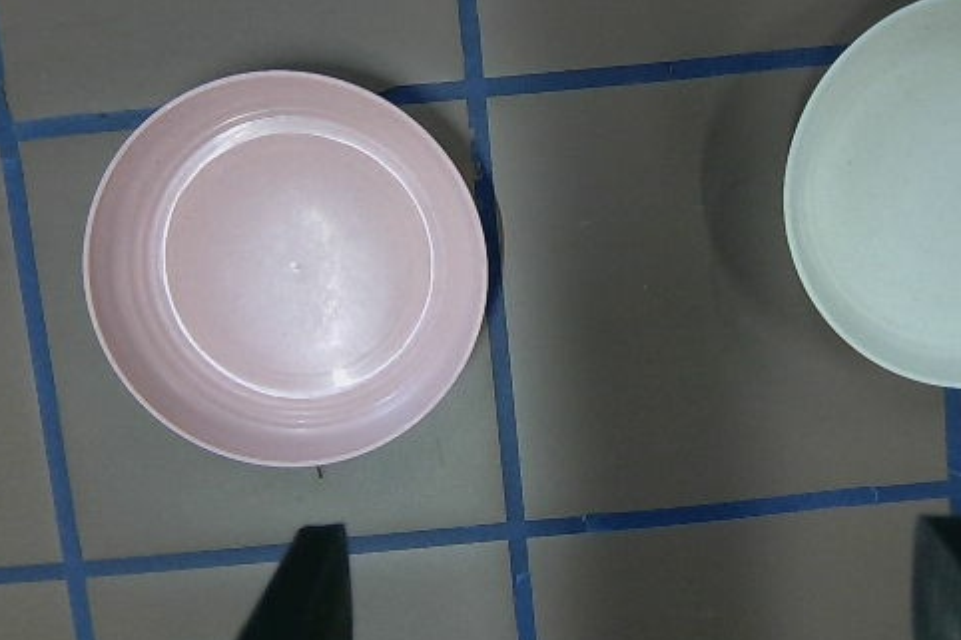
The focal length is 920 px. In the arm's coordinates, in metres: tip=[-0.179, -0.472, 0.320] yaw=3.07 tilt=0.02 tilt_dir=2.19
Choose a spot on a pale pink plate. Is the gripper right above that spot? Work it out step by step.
Pale pink plate: pixel (284, 250)
Where the gripper would land: (571, 243)
Error right in the picture ~ -0.151 m
Error up in the picture ~ -0.002 m
Picture right, in the arm's axes = (cos(yaw), sin(yaw)) = (cos(3.07), sin(3.07)) = (-0.997, 0.072)
Picture up, in the arm's axes = (-sin(yaw), cos(yaw)) = (-0.072, -0.997)
Move = error right * picture right + error up * picture up = -0.151 * (-0.997, 0.072) + (-0.002) * (-0.072, -0.997) = (0.151, -0.009) m
Goal = tip + move = (-0.179, -0.472) + (0.151, -0.009) = (-0.028, -0.481) m
Length of the move = sqrt(0.151**2 + (-0.009)**2) = 0.151 m
Lined up (within 0.02 m)? 0.151 >= 0.02, so no
